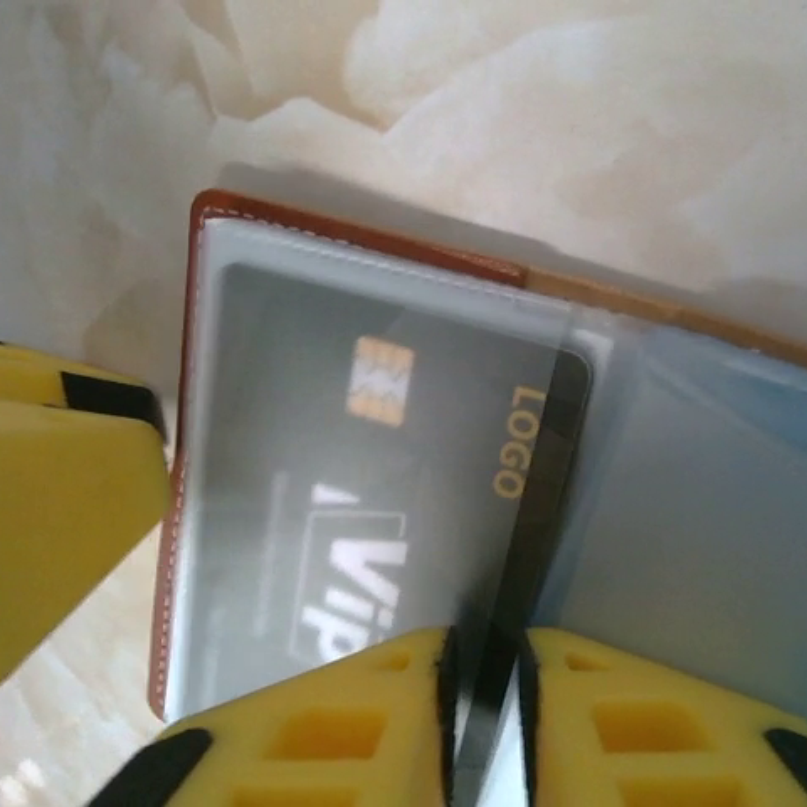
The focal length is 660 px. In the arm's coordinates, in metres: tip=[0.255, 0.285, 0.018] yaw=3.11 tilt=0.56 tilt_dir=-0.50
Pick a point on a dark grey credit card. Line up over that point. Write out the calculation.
Dark grey credit card: at (385, 490)
Spot straight below the gripper: (497, 653)
Error right in the picture: about -0.017 m
Error up in the picture: about 0.022 m
Picture right, in the arm's axes = (cos(yaw), sin(yaw)) = (cos(3.11), sin(3.11)) = (-1.000, 0.032)
Picture up, in the arm's axes = (-sin(yaw), cos(yaw)) = (-0.032, -1.000)
Move = error right * picture right + error up * picture up = -0.017 * (-1.000, 0.032) + 0.022 * (-0.032, -1.000) = (0.016, -0.023) m
New position = tip + move = (0.255, 0.285) + (0.016, -0.023) = (0.271, 0.262) m
Distance to move = sqrt(0.016^2 + (-0.023)^2) = 0.028 m
Lined up before the move (within 0.02 m)? 0.028 >= 0.02, so no
